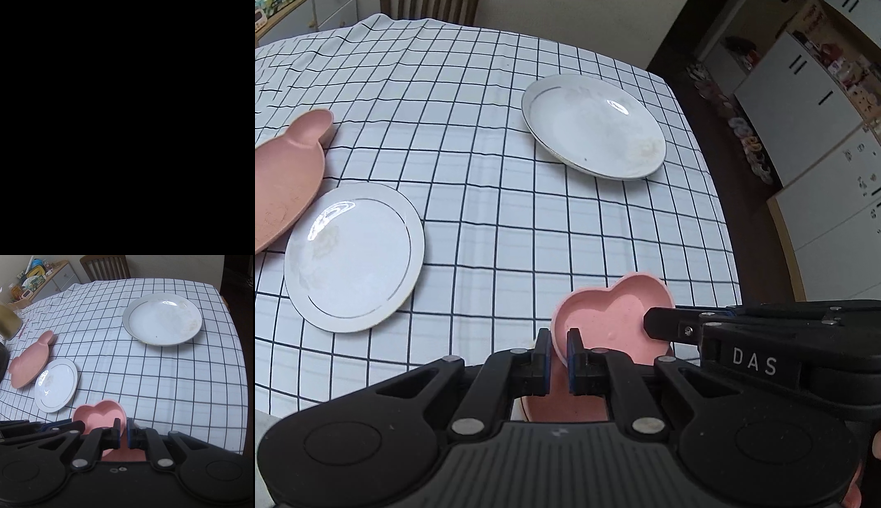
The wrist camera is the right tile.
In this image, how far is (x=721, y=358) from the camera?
0.095 metres

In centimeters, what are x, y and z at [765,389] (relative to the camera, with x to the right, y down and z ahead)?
(6.2, 4.1, 7.4)

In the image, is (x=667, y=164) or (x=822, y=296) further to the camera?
(x=822, y=296)

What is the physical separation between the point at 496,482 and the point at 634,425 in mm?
31

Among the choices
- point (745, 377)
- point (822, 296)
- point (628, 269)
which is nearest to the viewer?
point (745, 377)

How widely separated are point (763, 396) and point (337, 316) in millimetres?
301

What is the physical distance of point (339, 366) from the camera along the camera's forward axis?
0.206m

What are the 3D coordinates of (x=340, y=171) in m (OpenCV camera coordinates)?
(-0.262, -0.098, 0.276)

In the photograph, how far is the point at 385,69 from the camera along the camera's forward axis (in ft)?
1.171

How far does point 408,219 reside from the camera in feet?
0.890

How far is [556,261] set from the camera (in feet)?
1.031

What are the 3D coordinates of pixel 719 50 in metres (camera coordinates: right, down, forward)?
(1.416, -1.905, 2.143)

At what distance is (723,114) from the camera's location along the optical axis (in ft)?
6.867

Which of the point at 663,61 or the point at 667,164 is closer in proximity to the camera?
the point at 667,164

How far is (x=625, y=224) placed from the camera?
361 millimetres

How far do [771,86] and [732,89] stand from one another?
0.445 meters

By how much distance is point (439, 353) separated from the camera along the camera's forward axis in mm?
243

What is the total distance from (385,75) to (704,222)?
1.738 feet

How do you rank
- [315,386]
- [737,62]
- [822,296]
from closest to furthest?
1. [315,386]
2. [822,296]
3. [737,62]

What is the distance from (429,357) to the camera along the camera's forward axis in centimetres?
23.9

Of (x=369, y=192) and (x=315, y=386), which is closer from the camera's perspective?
(x=315, y=386)

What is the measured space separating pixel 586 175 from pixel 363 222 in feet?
0.861

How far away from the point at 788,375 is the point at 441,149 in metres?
0.372
